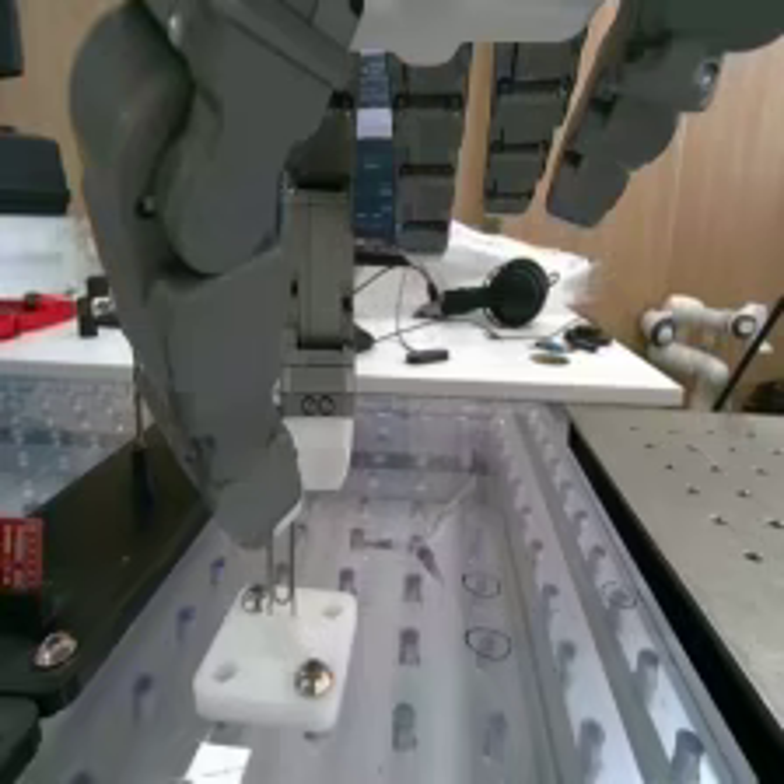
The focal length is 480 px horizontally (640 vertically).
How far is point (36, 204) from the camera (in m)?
1.167
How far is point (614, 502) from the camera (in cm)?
24.7
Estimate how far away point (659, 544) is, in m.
0.204
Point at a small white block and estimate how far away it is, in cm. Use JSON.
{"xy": [281, 649], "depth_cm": 13.9}
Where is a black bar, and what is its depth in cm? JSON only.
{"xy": [113, 544], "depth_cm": 18.0}
